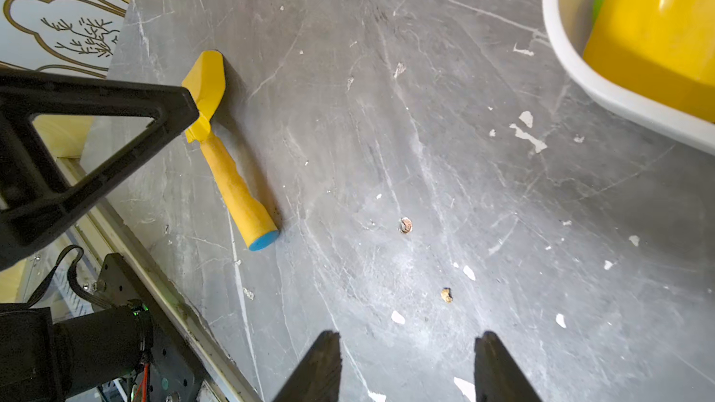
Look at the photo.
Prompt: Ignoring left-right and up-down, how far ahead of the fingers along the tool axis is the whole shovel at (224,159)?
1. 7.4 inches
2. 4.2 inches
3. 12.9 inches
4. 2.4 inches
Response: 1.

Prompt: In the wrist image, what vertical offset does the storage box at (556,13) have from the end effector's pointing axis?
1. down 3.2 inches
2. up 3.2 inches
Response: 2.

Prompt: Looking at this frame, should the TCP go left to align with the whole shovel at (224,159)?
1. No
2. Yes
Response: 2.

